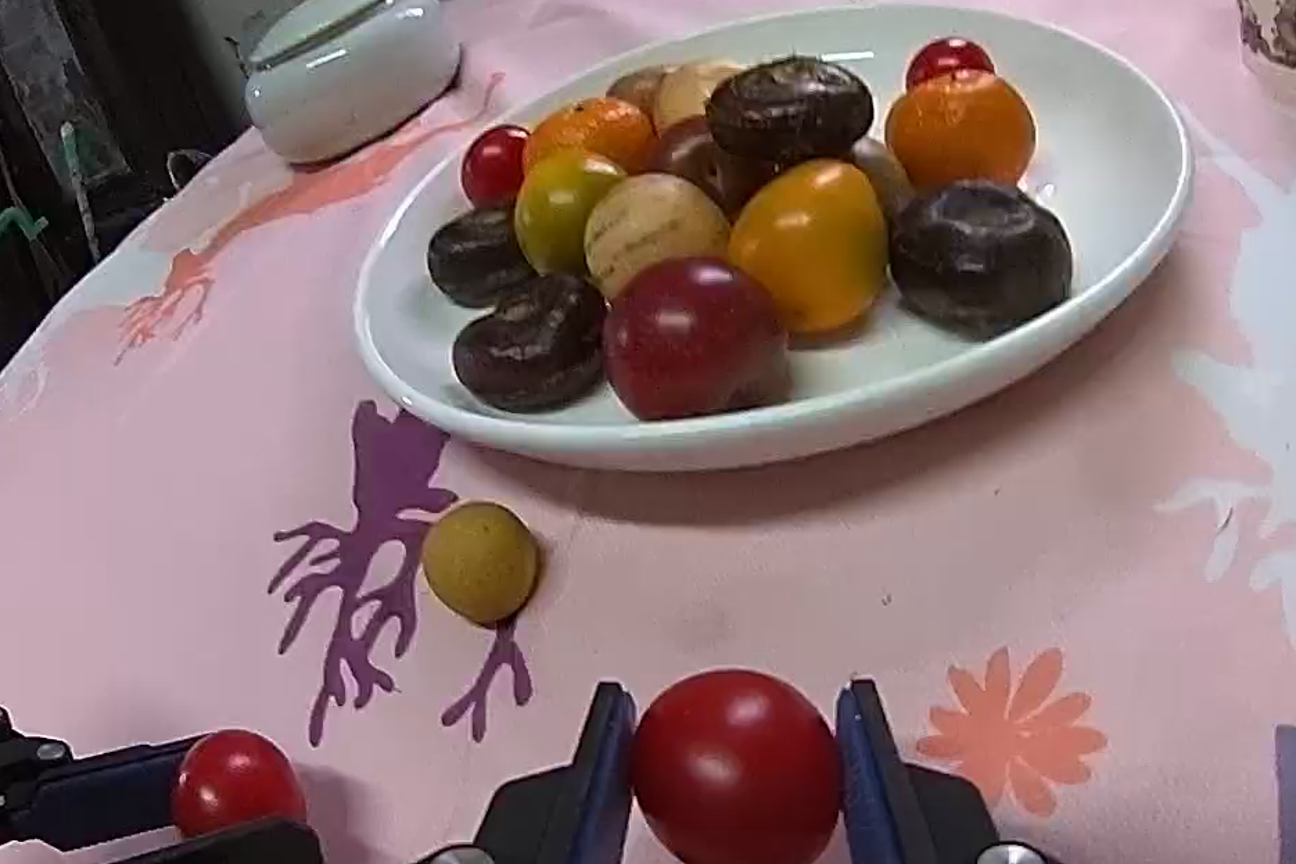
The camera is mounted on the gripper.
Taking max over x of the image's centre point and the white plate at (1108,172), which would be picked, the centre or the object?
A. the centre
B. the object
B. the object
In a left-to-right scan of the image, is the white plate at (1108,172) met after or before the midpoint?
A. after
B. before
A. after
To guide a person at the camera from the white jar to the dark round fruit at (976,260), do I say go left or right?
A. right
B. left
A. right
A tight bounding box around the dark round fruit at (976,260) must grow to also include the yellow fruit at (484,559). Which side edge has to be pushed outward, the left or right one?
A. right
B. left
B. left
Suppose scene points in front of the lens get negative z values. Which object's z is the minimum of the two, the white jar or the yellow fruit at (484,559)?
A. the yellow fruit
B. the white jar
B. the white jar
Counting pixel columns from the left edge, does the white jar come after the middle column?
A. no
B. yes
A. no
